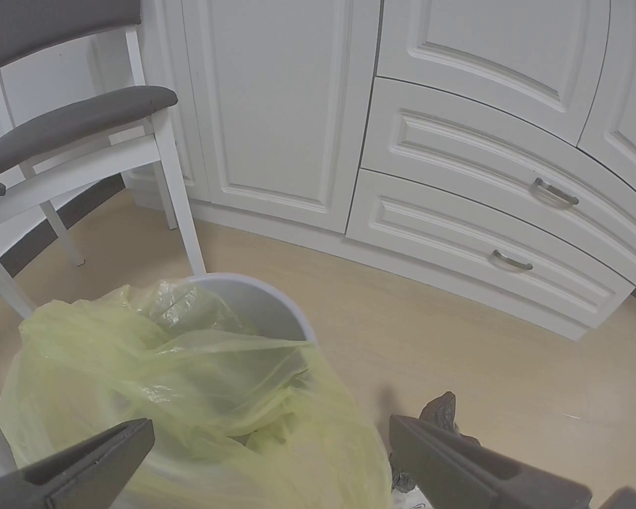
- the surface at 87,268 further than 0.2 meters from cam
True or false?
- true
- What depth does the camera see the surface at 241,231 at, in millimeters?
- Roughly 767 millimeters from the viewpoint.
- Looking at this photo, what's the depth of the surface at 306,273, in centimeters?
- Around 66.2 centimeters.
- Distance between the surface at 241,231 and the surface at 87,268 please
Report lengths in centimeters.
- Looks like 50.1 centimeters.
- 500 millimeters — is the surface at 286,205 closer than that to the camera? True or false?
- false
